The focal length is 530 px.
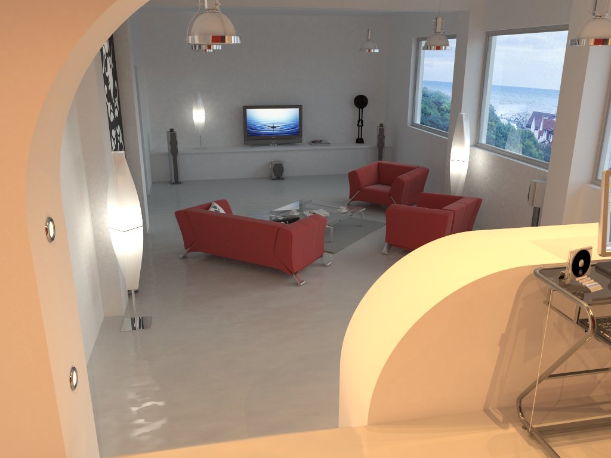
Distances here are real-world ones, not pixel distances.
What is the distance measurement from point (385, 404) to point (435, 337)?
388mm

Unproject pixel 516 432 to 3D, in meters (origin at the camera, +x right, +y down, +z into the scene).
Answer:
(0.95, 0.92, 2.40)

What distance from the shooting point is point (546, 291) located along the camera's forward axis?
7.89ft

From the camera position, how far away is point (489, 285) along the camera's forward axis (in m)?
2.34

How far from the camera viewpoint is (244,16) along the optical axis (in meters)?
11.6

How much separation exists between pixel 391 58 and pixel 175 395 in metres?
9.93

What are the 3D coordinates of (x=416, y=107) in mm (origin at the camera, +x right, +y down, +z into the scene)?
(2359, -2587, 11216)

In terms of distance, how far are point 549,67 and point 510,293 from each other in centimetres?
560

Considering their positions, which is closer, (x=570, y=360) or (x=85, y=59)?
(x=85, y=59)

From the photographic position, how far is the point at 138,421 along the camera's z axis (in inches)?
157

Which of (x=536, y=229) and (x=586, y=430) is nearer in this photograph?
(x=586, y=430)

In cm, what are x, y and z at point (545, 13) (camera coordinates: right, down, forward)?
(305, -274, 672)

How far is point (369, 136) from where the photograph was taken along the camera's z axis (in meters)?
12.9

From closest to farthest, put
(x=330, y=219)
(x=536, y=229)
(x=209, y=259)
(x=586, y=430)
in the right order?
(x=586, y=430) < (x=536, y=229) < (x=209, y=259) < (x=330, y=219)

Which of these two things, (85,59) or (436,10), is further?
(436,10)

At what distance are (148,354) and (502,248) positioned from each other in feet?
11.5

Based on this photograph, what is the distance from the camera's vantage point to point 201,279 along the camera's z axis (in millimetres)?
6541

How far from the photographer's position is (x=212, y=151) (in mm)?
11667

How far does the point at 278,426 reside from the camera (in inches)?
155

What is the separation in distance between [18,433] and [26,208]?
939 mm

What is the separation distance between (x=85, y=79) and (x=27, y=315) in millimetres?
3495

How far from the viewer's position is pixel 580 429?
2.41 meters

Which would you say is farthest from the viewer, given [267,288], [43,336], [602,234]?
[267,288]
